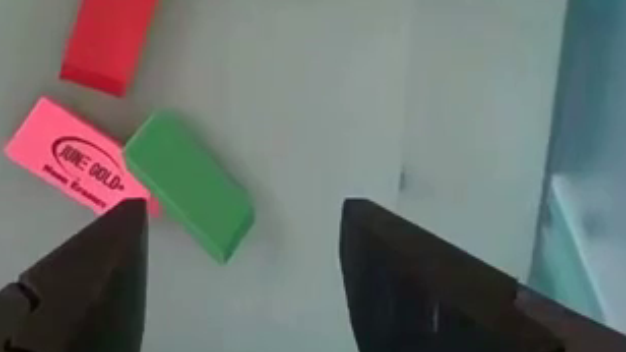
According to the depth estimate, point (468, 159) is 24 centimetres from the camera.
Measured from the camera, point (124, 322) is 8 centimetres away.
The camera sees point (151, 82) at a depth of 20 centimetres.
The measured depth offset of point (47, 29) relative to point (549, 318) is 12 centimetres.
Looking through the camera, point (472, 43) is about 23 centimetres away.
